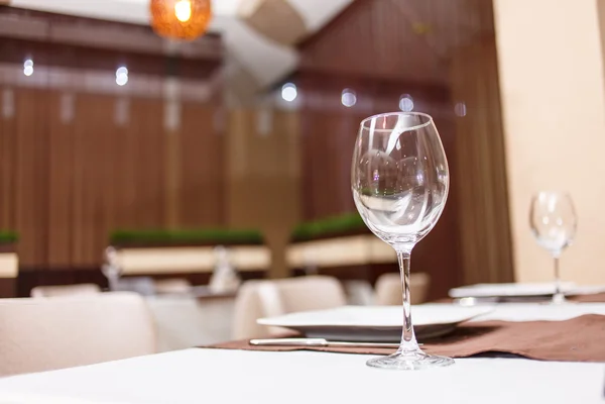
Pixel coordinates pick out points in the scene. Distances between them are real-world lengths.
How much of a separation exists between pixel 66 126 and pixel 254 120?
2265mm

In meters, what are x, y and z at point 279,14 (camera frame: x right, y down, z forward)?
(-0.24, -1.94, 6.43)

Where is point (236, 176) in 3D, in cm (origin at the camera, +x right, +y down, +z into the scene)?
(-82, -32, 770)

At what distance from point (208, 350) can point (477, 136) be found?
132 inches

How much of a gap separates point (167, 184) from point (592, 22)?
5.79 meters

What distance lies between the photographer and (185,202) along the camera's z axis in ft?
23.6

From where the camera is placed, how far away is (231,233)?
6.38m

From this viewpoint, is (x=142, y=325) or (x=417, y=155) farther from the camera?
(x=142, y=325)

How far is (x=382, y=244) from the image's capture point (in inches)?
192

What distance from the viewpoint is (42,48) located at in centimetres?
607

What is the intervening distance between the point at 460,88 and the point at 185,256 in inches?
123

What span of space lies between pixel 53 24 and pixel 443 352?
630cm

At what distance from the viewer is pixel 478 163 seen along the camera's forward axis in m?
3.75

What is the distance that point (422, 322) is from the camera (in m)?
0.71

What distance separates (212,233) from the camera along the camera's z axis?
611 centimetres

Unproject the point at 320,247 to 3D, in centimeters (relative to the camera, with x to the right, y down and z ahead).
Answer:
(18, 46, 623)

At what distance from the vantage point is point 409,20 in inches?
199

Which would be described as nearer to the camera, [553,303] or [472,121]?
[553,303]

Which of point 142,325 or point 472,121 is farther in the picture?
point 472,121

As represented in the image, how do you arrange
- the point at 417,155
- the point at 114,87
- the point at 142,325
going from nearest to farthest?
the point at 417,155, the point at 142,325, the point at 114,87

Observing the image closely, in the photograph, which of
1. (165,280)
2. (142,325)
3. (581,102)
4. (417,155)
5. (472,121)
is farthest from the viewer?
(165,280)

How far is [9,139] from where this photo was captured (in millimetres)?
6316

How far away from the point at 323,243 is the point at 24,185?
3.11 metres
